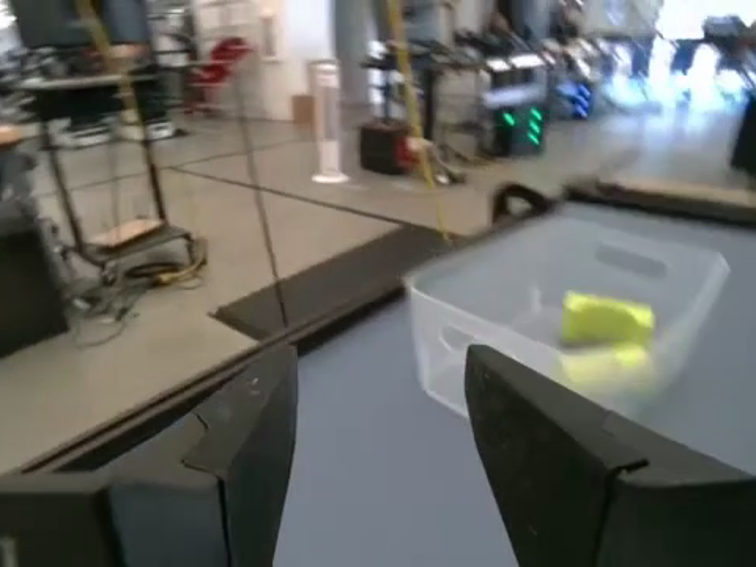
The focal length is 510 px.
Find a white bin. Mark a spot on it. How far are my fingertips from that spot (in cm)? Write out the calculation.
Where the fingertips would meet: pixel (387, 377), depth ≈ 11.0 cm
White bin: pixel (487, 292), depth ≈ 41.1 cm
Ahead = object depth - fingertip depth = 41.1 - 11.0 = 30.1 cm
Right of the fingertips ≈ 10.9 cm
Down from the fingertips ≈ -1.6 cm
Total distance = √(ahead² + right² + down²) = √(30.1² + 10.9² + (-1.6)²) = 32.1 cm
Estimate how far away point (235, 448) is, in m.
0.064
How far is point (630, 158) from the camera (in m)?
4.226
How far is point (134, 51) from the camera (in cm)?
245.6
